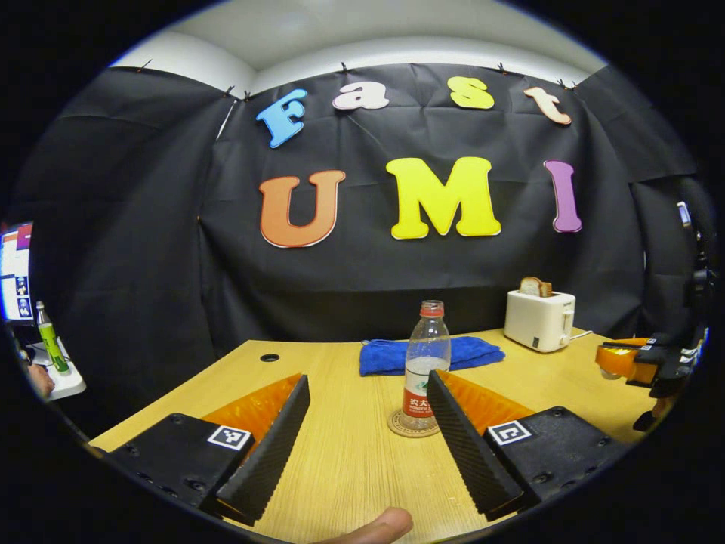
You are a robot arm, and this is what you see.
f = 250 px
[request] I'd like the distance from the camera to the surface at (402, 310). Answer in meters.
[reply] Approximately 0.678 m.
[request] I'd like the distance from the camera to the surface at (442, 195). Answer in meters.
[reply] Approximately 0.657 m.
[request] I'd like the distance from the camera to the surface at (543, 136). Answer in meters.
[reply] Approximately 0.605 m.
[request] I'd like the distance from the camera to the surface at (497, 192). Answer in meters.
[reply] Approximately 0.633 m.
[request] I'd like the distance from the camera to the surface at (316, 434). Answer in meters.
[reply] Approximately 0.261 m.
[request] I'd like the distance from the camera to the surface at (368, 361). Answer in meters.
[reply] Approximately 0.507 m.
